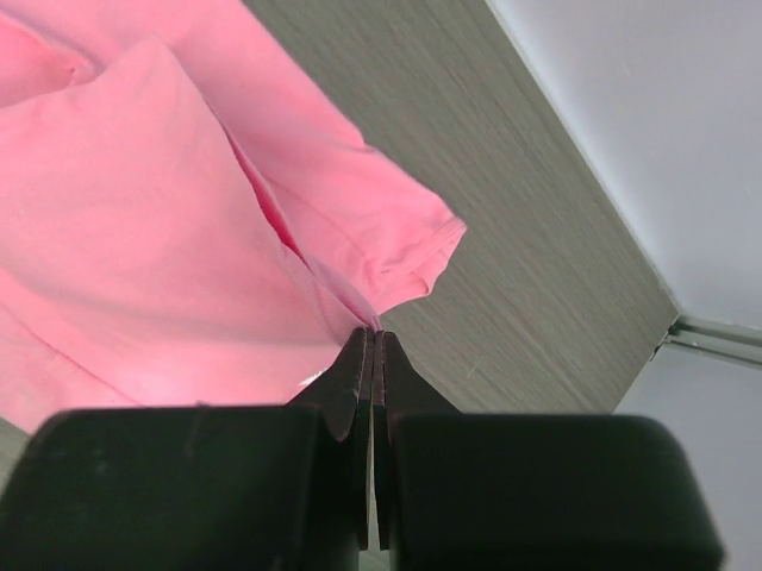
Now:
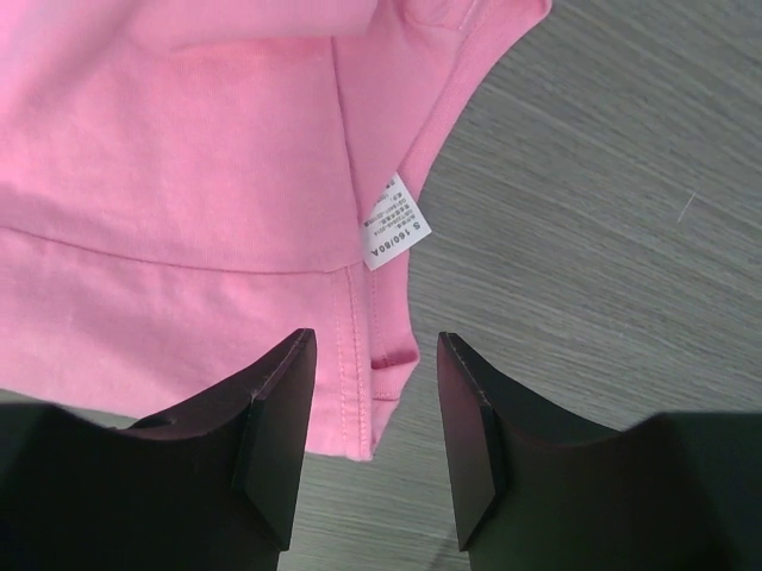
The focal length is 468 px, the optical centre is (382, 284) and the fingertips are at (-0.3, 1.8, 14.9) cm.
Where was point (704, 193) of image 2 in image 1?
[481, 365]
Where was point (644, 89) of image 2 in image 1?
[460, 301]
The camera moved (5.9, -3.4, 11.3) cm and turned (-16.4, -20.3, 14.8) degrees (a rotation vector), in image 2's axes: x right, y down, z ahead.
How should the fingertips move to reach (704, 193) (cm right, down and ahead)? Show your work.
In image 1: (481, 365)
Lens distortion: small, but the point shifts too little to triangulate reliably
Depth ≈ 21.4 cm
Right of the camera ≈ 14.9 cm
Down from the camera ≈ -4.3 cm
Offset = (right, down, depth) − fingertips = (14.9, -4.3, 21.4) − (-0.3, 1.8, 14.9) = (15.2, -6.1, 6.5) cm
Between the fingers? no
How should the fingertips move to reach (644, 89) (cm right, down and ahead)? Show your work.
In image 1: (460, 301)
Lens distortion: small, but the point shifts too little to triangulate reliably
Depth ≈ 19.3 cm
Right of the camera ≈ 11.0 cm
Down from the camera ≈ -8.2 cm
Offset = (right, down, depth) − fingertips = (11.0, -8.2, 19.3) − (-0.3, 1.8, 14.9) = (11.3, -10.0, 4.4) cm
Between the fingers? no
